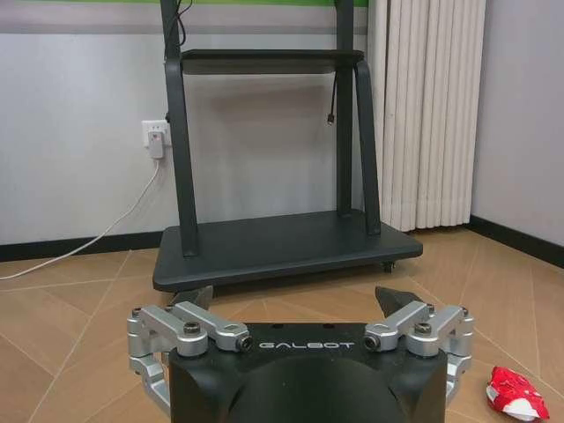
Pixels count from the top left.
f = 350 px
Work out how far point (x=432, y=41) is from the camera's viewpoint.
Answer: The estimated depth of point (x=432, y=41) from the camera is 106.9 cm.
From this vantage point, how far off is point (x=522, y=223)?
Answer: Along the camera's viewing axis, point (x=522, y=223) is 107.3 cm out.
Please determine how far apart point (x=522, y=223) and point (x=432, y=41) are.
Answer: As the crow flies, point (x=522, y=223) to point (x=432, y=41) is 64.0 cm.
